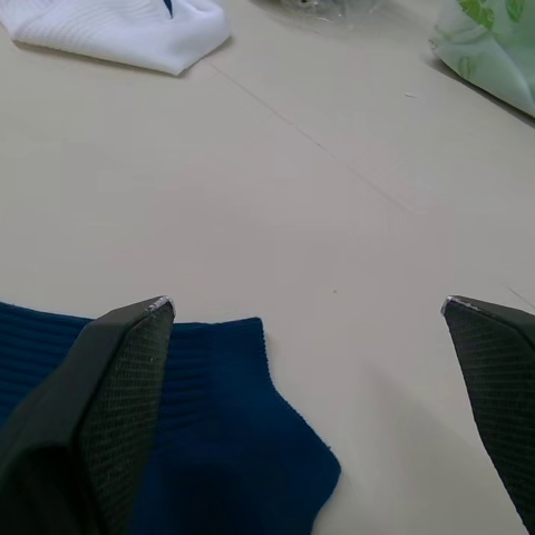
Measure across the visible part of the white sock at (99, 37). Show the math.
Physical size ≈ 13.0 cm
Edges: (11, 37), (226, 37)
Apparent size = 226 - 11 = 215 px
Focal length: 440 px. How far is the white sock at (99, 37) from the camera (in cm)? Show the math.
Distance = focal length * physical size / apparent size = 440 * 13.0 / 215 = 26.6 cm
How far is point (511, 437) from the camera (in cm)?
7.5
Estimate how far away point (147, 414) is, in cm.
8.3
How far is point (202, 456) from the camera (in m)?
0.121
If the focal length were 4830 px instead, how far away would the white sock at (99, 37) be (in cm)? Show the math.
Distance = focal length * physical size / apparent size = 4830 * 13.0 / 215 = 292.0 cm
